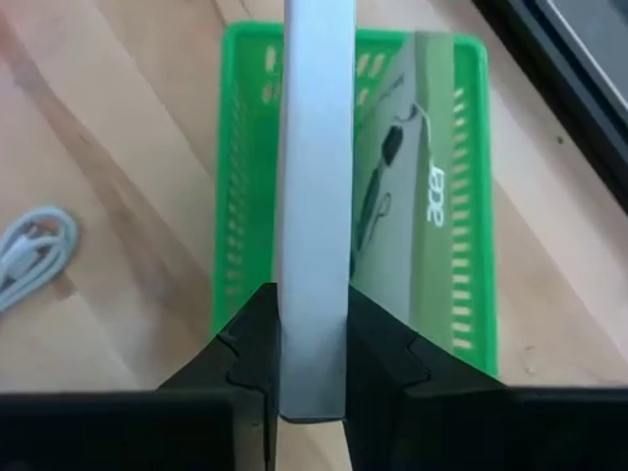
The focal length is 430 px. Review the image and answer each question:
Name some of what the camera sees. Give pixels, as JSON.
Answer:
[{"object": "slatted green basket", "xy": [246, 170]}]

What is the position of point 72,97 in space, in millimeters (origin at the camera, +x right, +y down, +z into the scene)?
(-128, -73, 213)

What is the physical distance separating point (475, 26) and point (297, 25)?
0.675 ft

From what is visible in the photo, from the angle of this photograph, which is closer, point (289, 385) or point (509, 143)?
point (289, 385)

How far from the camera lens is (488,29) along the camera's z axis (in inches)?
10.11

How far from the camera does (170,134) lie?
0.721 ft

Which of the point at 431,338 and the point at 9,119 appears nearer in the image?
the point at 431,338

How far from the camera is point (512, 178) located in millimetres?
249

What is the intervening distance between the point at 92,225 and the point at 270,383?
0.183 meters

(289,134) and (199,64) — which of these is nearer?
(289,134)

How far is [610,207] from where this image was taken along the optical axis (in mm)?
257

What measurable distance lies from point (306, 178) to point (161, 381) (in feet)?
0.537

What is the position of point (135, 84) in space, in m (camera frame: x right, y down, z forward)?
(-0.096, -0.081, 0.219)

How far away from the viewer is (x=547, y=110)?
257 millimetres

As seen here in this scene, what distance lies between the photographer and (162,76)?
0.729 ft

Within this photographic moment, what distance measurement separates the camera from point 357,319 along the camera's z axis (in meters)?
0.086

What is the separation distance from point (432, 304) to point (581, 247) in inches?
6.08

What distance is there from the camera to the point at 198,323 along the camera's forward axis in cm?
21.2
